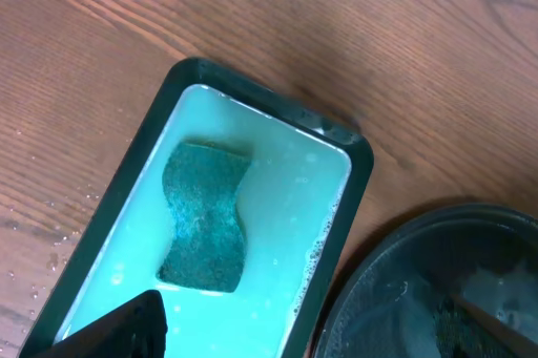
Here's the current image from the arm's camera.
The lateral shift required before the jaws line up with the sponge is 76mm to the left.
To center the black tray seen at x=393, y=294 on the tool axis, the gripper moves 90mm to the right and 164mm down.
